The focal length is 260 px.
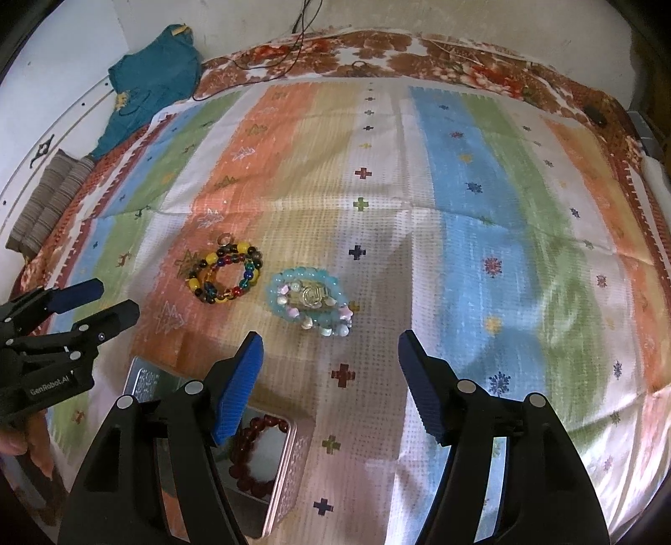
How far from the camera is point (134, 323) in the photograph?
0.133 meters

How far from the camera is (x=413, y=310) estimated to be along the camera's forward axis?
211 mm

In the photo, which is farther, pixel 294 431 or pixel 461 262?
pixel 461 262

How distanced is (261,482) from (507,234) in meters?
0.340

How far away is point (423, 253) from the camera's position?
23.4 centimetres

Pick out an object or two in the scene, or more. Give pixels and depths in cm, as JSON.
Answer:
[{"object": "striped cloth", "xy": [420, 188], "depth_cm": 27.6}]

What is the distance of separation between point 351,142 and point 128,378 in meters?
0.374

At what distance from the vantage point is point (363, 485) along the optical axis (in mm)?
139

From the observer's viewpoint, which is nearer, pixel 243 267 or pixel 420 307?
pixel 420 307

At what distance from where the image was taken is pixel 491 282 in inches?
8.52

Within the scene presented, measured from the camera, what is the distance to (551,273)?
210 mm

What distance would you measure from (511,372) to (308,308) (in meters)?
0.194

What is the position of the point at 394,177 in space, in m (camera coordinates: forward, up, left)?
(0.287, 0.115, -0.070)

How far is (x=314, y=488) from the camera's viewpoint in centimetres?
14.8

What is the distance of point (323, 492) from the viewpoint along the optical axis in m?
0.144

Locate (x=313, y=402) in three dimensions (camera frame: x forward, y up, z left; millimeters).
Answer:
(190, -103, 17)

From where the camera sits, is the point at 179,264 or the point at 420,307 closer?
the point at 420,307

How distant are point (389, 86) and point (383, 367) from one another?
53.5cm
